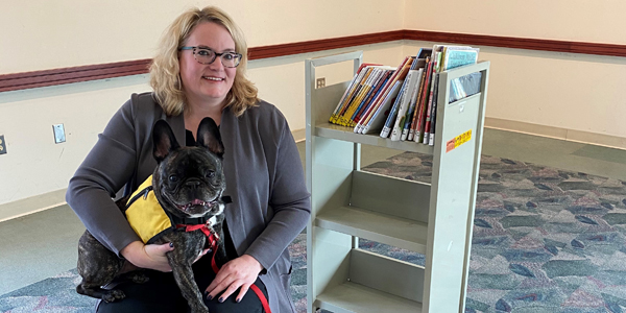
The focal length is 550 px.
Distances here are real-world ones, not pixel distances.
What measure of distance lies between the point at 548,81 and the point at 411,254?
9.59 feet

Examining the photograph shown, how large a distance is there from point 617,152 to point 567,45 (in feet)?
3.33

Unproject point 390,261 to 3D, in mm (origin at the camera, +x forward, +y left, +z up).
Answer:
(2191, -311, -419)

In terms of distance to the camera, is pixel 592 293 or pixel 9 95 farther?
pixel 9 95

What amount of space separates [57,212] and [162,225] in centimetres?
239

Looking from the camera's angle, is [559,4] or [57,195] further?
[559,4]

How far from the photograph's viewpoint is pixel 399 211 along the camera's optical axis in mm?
2131

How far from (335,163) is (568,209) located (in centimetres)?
201

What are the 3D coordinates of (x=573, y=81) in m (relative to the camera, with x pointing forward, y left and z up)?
(4.86, -2.31, 0.66)

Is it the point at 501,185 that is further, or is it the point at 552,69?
the point at 552,69

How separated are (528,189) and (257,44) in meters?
2.33

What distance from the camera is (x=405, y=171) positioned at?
412cm

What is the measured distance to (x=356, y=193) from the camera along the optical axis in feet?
7.37

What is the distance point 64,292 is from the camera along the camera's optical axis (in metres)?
2.45

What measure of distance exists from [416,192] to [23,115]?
240 cm

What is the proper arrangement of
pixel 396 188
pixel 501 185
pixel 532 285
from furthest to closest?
pixel 501 185, pixel 532 285, pixel 396 188

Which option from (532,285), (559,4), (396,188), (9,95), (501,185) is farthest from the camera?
(559,4)

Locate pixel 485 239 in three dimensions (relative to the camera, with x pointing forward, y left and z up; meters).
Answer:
(3.02, -0.95, -0.46)

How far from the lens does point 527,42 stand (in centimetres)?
503

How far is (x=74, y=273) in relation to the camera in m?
2.62

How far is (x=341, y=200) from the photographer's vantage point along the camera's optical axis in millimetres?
2221

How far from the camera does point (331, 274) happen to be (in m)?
2.24

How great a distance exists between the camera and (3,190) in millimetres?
3213
